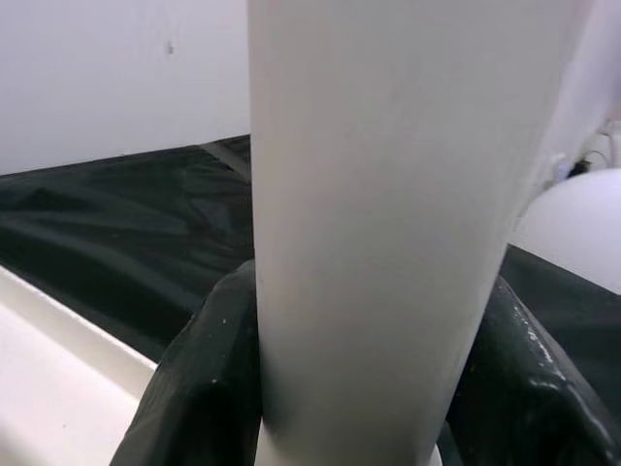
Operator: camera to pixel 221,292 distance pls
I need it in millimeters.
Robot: 70 mm
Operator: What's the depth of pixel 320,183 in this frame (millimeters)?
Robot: 52 mm
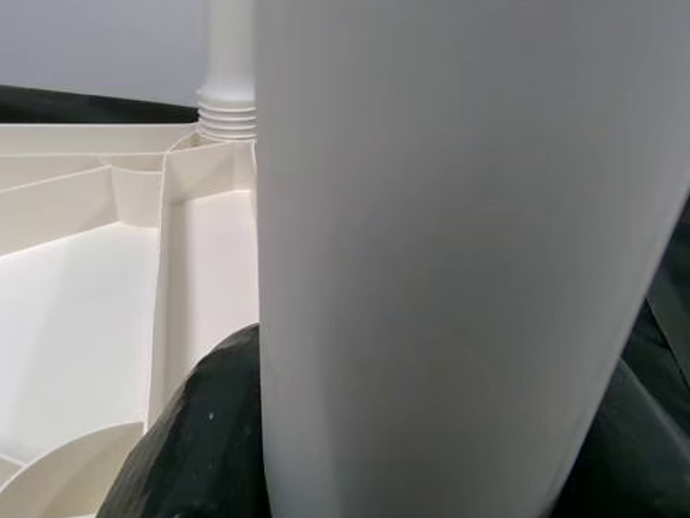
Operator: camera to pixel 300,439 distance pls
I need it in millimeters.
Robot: 56 mm
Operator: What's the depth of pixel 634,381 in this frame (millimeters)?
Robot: 64 mm
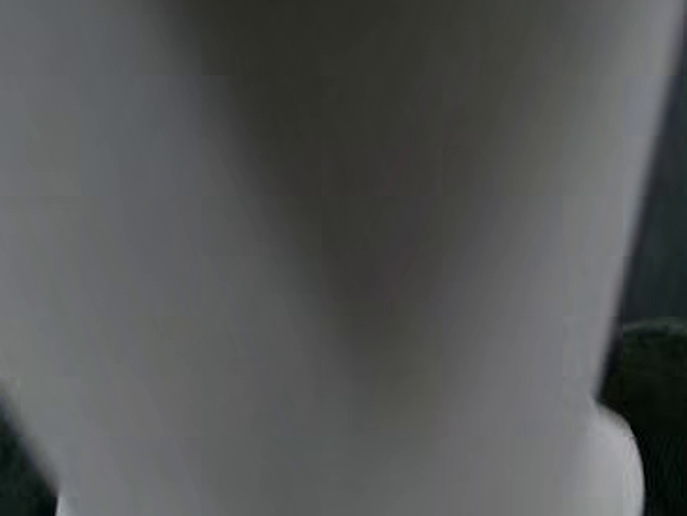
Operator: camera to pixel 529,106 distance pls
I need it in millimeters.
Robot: 44 mm
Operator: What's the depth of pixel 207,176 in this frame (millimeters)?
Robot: 43 mm
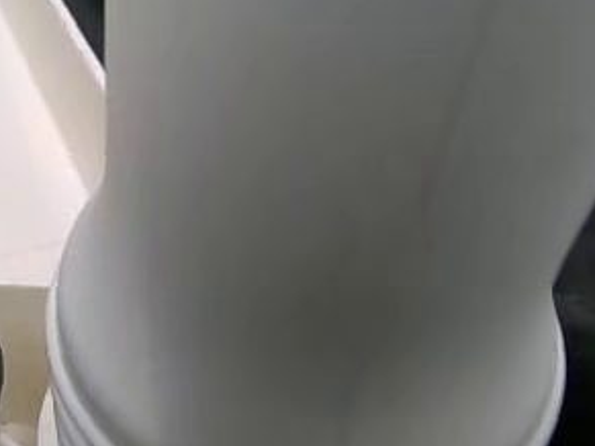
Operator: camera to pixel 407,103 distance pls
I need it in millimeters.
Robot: 47 mm
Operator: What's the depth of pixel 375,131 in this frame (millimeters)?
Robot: 48 mm
